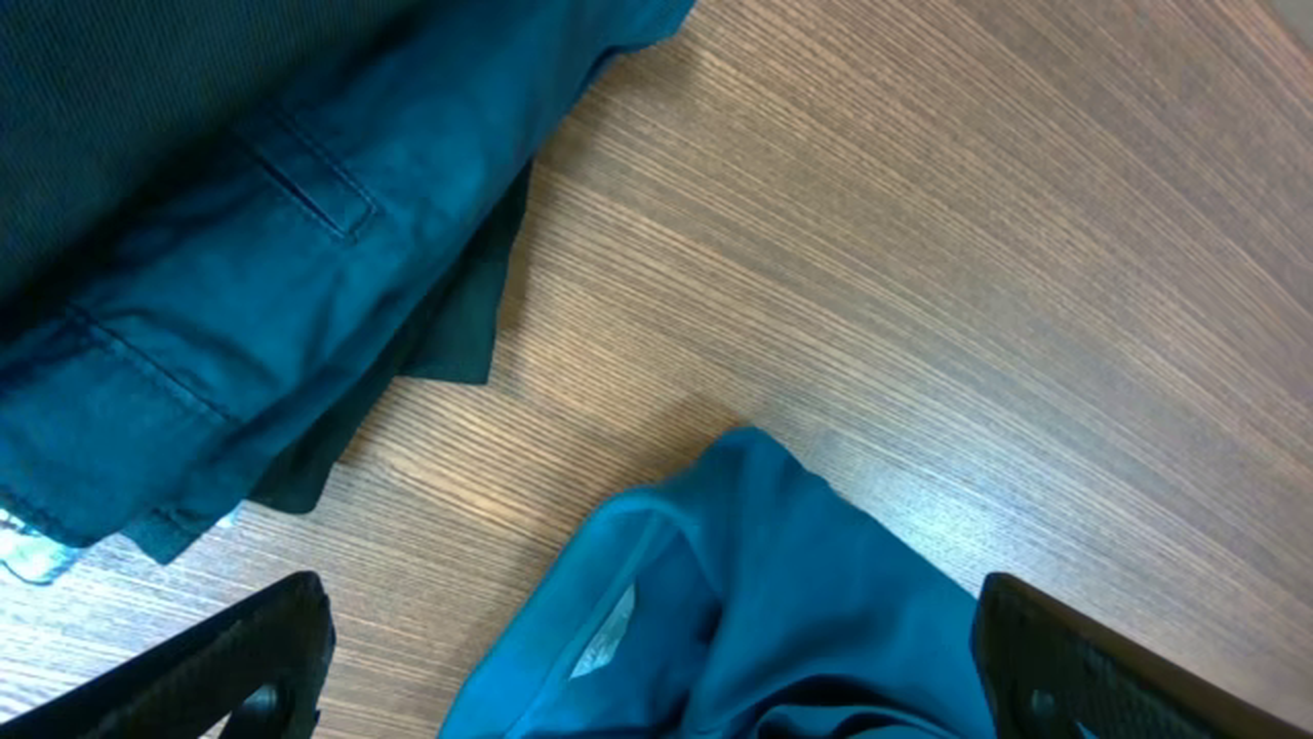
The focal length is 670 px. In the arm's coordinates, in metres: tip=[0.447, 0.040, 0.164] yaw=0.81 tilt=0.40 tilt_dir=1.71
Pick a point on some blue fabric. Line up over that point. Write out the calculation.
Blue fabric: at (794, 637)
Going straight down, the gripper lands at: (542, 391)
Offset right in the image: about 0.091 m
Offset up in the image: about -0.093 m
Image right, in the arm's axes = (cos(yaw), sin(yaw)) = (cos(0.81), sin(0.81)) = (0.689, 0.724)
Image up, in the arm's axes = (-sin(yaw), cos(yaw)) = (-0.724, 0.689)
Move = offset right * image right + offset up * image up = 0.091 * (0.689, 0.724) + (-0.093) * (-0.724, 0.689) = (0.130, 0.002) m
Goal = tip + move = (0.447, 0.040) + (0.130, 0.002) = (0.577, 0.042) m
Distance to move = sqrt(0.130^2 + 0.002^2) = 0.130 m
Lined up to begin with (within 0.02 m)? 0.130 >= 0.02, so no
